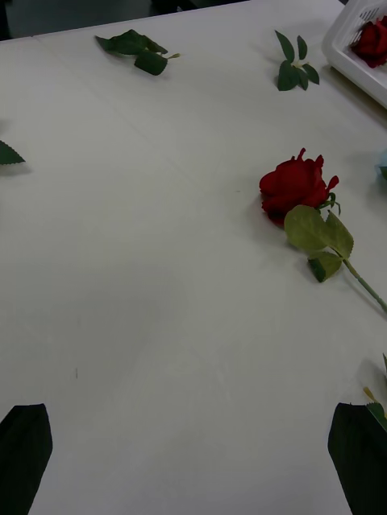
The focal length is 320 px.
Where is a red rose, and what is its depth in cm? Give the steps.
Location: (289, 185)
Edges: (264, 210), (321, 169)
Span in pixels = sqrt((321 - 264)^2 + (210 - 169)^2) = 70 px
Actual span ≈ 7.4 cm
Depth = focal length * actual span / span in pixels = 320 * 7.4 / 70 = 33.8 cm
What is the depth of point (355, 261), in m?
0.38
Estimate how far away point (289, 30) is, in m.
0.66
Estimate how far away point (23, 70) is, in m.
0.35
